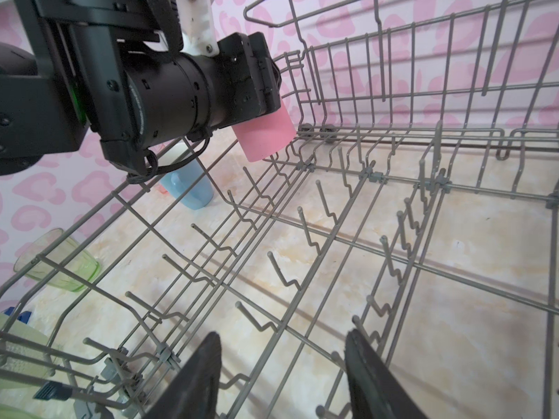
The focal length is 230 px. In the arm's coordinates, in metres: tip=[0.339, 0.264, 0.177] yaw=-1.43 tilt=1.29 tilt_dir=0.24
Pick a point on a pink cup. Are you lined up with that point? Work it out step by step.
Pink cup: at (267, 135)
Spot straight below the gripper: (343, 412)
Offset right in the image: about -0.024 m
Offset up in the image: about 0.238 m
Image right, in the arm's axes = (cos(yaw), sin(yaw)) = (cos(-1.43), sin(-1.43)) = (0.140, -0.990)
Image up, in the arm's axes = (-sin(yaw), cos(yaw)) = (0.990, 0.140)
Move = offset right * image right + offset up * image up = -0.024 * (0.140, -0.990) + 0.238 * (0.990, 0.140) = (0.232, 0.057) m
Target = tip + move = (0.339, 0.264) + (0.232, 0.057) = (0.571, 0.321) m
Length of the move = sqrt(0.232^2 + 0.057^2) = 0.239 m
Lined up (within 0.02 m)? 0.239 >= 0.02, so no
